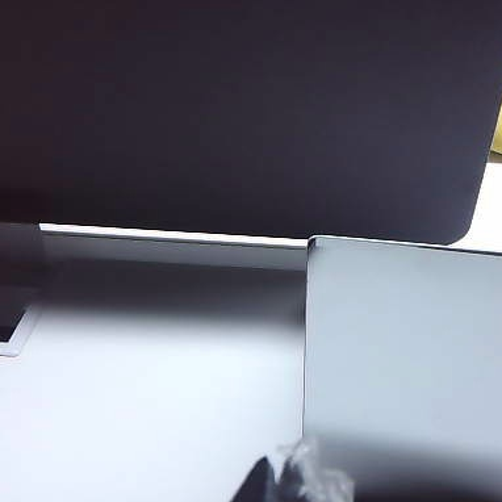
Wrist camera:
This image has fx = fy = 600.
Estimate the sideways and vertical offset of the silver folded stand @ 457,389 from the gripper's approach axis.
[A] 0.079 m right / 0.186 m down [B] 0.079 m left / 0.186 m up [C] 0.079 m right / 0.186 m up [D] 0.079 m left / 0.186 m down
[A]
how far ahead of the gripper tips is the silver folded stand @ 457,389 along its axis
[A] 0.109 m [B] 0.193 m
[B]
